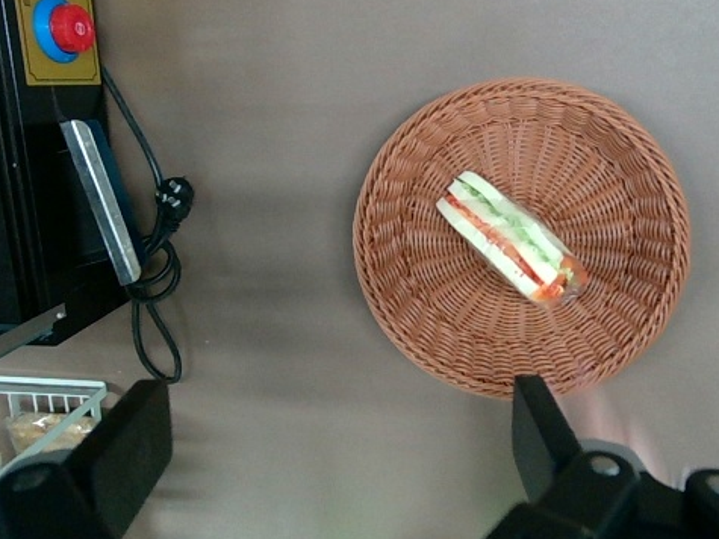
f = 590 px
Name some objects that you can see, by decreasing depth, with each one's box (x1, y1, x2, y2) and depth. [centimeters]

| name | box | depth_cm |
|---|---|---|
| wrapped sandwich | [6, 412, 95, 454] | 64.7 |
| brown wicker basket | [353, 77, 690, 398] | 53.6 |
| wrapped sandwich | [436, 171, 587, 304] | 47.1 |

